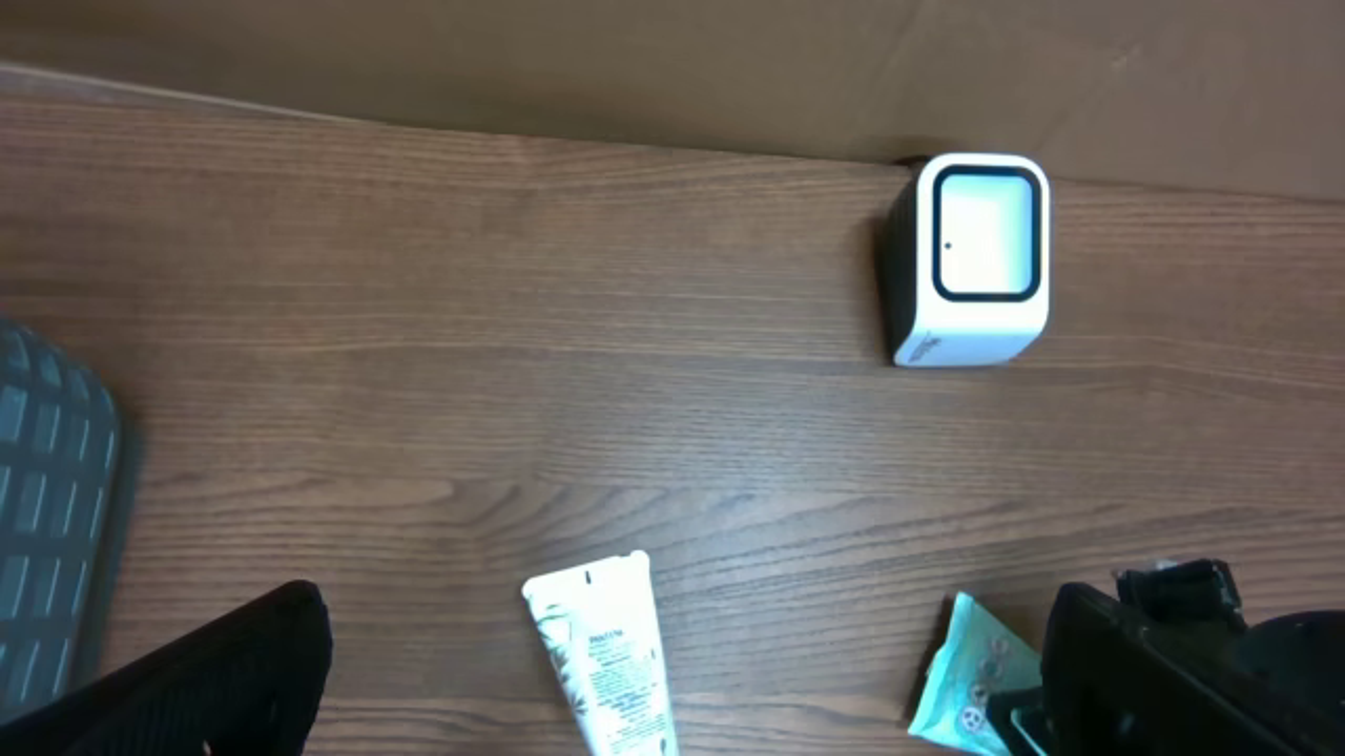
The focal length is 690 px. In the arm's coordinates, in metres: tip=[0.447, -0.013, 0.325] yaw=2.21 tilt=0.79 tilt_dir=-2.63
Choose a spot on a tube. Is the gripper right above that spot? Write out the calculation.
Tube: at (591, 601)
Going straight down, the gripper lands at: (601, 612)
Offset right in the picture ≈ -0.006 m
Offset up in the picture ≈ 0.006 m
Picture right, in the arm's axes = (cos(yaw), sin(yaw)) = (cos(2.21), sin(2.21)) = (-0.597, 0.803)
Picture up, in the arm's axes = (-sin(yaw), cos(yaw)) = (-0.803, -0.597)
Move = offset right × picture right + offset up × picture up = -0.006 × (-0.597, 0.803) + 0.006 × (-0.803, -0.597) = (-0.001, -0.008) m
Target = tip + move = (0.447, -0.013) + (-0.001, -0.008) = (0.446, -0.021) m
Length of the move = √((-0.001)² + (-0.008)²) = 0.008 m
Lined up (within 0.02 m)? 0.008 < 0.02, so yes
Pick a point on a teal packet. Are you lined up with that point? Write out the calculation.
Teal packet: at (988, 662)
Going straight down, the gripper lands at: (601, 612)
Offset right in the picture ≈ 0.241 m
Offset up in the picture ≈ -0.028 m
Picture right, in the arm's axes = (cos(yaw), sin(yaw)) = (cos(2.21), sin(2.21)) = (-0.597, 0.803)
Picture up, in the arm's axes = (-sin(yaw), cos(yaw)) = (-0.803, -0.597)
Move = offset right × picture right + offset up × picture up = 0.241 × (-0.597, 0.803) + (-0.028) × (-0.803, -0.597) = (-0.121, 0.210) m
Target = tip + move = (0.447, -0.013) + (-0.121, 0.210) = (0.326, 0.197) m
Length of the move = √((-0.121)² + 0.210²) = 0.242 m
Lined up (within 0.02 m)? 0.242 ≥ 0.02, so no
